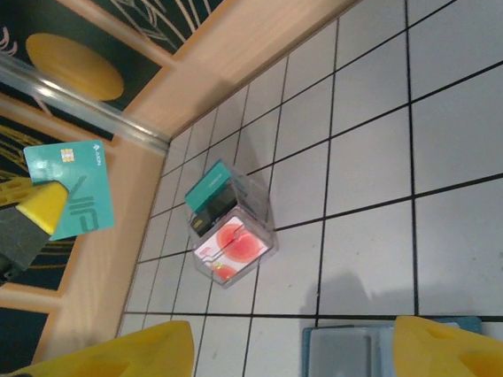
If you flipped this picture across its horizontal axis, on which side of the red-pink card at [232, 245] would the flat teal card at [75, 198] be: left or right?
left
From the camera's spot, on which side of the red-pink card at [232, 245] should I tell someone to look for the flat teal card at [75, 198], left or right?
left
